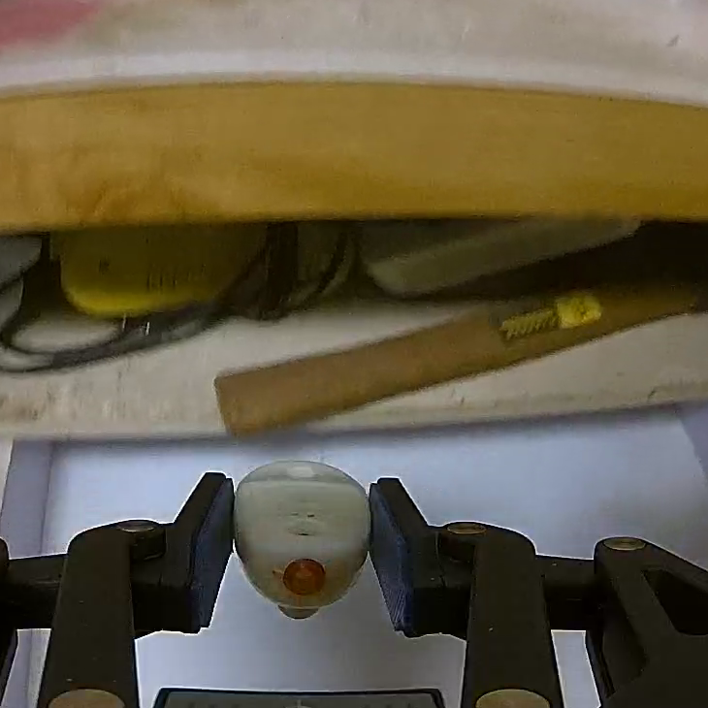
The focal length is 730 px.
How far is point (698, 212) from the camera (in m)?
0.244
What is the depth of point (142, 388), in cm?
32.8
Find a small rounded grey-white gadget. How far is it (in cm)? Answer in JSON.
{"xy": [299, 545], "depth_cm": 13.6}
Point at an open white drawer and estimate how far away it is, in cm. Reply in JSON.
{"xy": [108, 499], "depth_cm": 37.8}
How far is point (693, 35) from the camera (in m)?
0.258
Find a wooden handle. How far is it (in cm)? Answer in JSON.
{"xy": [459, 354], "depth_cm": 32.6}
